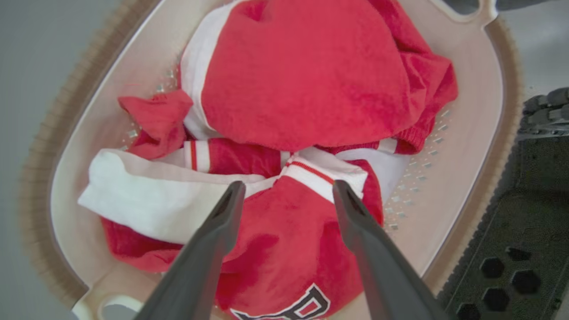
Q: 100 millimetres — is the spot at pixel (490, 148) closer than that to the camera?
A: No.
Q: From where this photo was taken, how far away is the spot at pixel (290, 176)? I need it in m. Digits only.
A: 0.140
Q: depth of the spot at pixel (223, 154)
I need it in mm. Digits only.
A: 152
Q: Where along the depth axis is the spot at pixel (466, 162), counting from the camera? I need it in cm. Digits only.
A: 15.5
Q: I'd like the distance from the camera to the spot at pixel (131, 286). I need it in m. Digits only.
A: 0.127
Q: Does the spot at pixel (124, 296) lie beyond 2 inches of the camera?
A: Yes.
